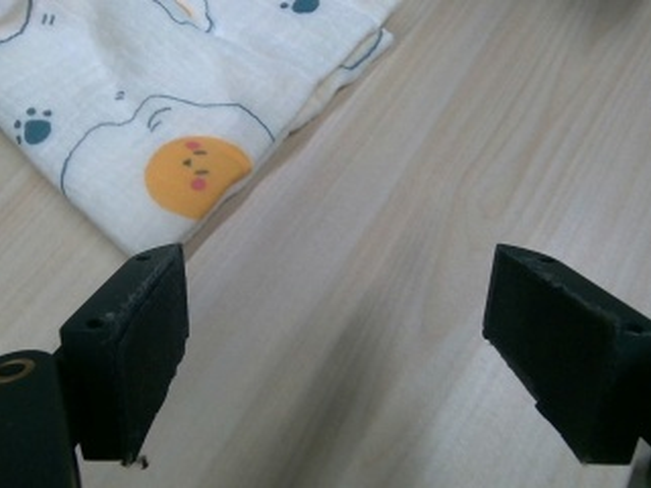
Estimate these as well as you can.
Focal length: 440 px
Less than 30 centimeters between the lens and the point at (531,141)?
Yes.
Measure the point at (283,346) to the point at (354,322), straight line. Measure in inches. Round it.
Roughly 1 inch.
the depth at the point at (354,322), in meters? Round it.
Roughly 0.15 meters.
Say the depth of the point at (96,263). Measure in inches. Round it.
Roughly 6 inches.
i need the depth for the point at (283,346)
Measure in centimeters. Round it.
Roughly 14 centimeters.
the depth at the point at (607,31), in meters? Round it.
Roughly 0.20 meters.
